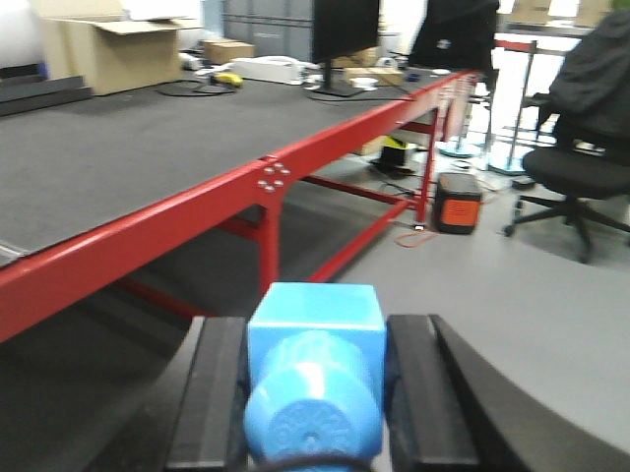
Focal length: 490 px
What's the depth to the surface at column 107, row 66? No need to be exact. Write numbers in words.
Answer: One thousand six hundred eighty-eight millimetres
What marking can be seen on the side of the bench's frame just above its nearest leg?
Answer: There is a cluster of small round bolts or holes there.
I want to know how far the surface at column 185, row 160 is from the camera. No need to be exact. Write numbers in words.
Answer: One thousand two hundred one millimetres
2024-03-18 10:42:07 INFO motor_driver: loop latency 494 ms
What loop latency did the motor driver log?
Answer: 494 ms
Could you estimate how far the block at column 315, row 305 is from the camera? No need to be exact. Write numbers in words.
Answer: One hundred fifteen millimetres
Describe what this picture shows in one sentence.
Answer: A gripper holds a bright blue object in front of a long workbench with a red frame and a dark top, with a monitor, boxes and a black office chair in the background.
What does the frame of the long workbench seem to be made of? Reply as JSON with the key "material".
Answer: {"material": "metal"}
